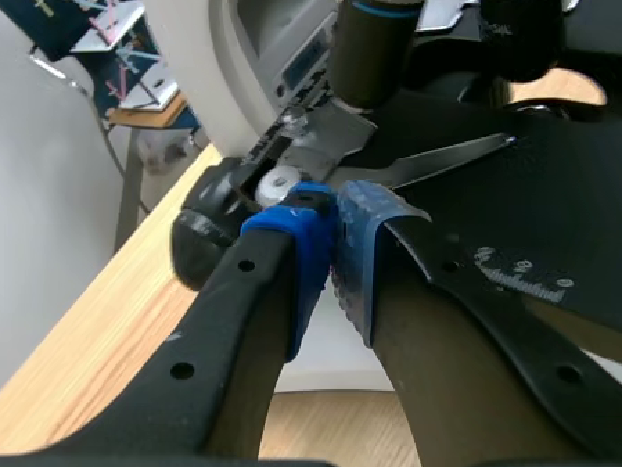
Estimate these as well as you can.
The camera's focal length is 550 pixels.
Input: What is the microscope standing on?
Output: The microscope is on a light wooden tabletop.
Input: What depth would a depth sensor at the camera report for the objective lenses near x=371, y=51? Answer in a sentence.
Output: The camera is 5.6 in from the objective lenses near x=371, y=51.
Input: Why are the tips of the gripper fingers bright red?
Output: The gripper fingertips are not red; they are blue.
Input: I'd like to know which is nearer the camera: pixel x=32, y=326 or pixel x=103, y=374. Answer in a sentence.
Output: Pixel x=103, y=374 is closer.
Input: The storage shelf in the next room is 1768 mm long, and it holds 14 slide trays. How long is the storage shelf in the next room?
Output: The storage shelf in the next room is 1768 mm long.
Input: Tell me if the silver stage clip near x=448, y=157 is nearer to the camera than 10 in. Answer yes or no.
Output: yes
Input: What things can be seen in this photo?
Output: There is a microscope with a black stage and a metal clip, a gripper, a wooden tabletop, and a chair with things on it in the background.
